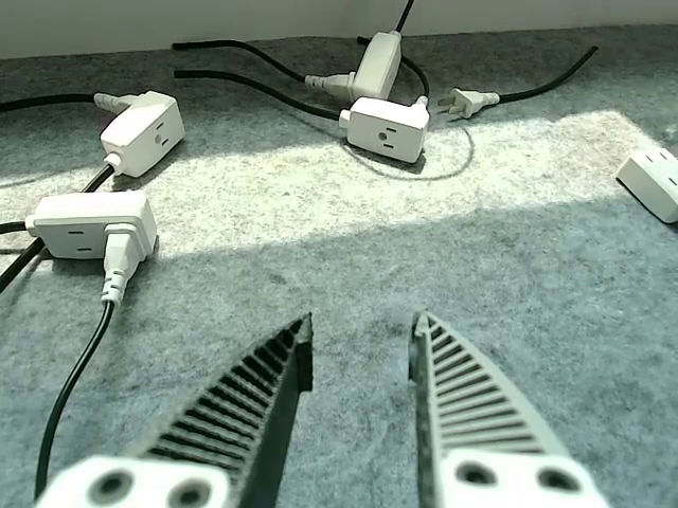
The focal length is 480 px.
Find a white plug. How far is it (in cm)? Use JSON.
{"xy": [385, 127], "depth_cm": 30.4}
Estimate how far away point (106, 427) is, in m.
0.190
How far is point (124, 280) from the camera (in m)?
0.217
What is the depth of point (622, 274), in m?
0.272
